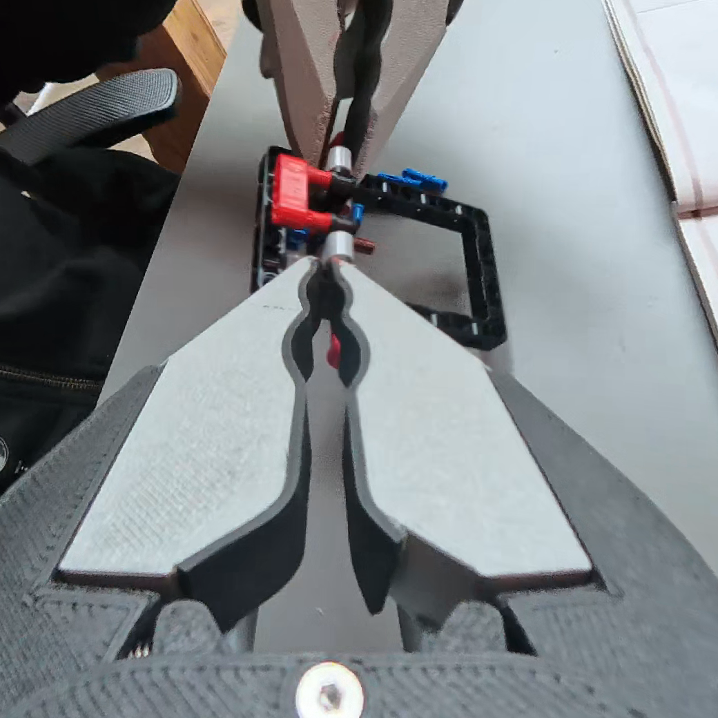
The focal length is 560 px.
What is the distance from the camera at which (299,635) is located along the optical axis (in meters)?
0.18

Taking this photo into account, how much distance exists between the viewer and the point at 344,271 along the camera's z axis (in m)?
0.12

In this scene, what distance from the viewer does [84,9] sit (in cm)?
28.7

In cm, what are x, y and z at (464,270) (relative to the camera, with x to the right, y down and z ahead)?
(4.1, -3.7, 22.3)

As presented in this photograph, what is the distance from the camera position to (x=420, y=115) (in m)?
0.28

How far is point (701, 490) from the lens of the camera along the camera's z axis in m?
0.16

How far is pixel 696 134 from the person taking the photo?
203 mm

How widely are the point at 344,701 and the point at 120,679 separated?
2.1 centimetres

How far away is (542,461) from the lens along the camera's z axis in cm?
8.2

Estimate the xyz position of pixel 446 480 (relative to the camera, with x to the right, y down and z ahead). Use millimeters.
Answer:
(12, 16, 79)

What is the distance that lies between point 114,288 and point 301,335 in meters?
0.25

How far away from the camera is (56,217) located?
31.0 centimetres

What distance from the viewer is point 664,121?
0.688 feet

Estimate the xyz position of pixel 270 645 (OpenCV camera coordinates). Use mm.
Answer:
(-28, 87, 178)
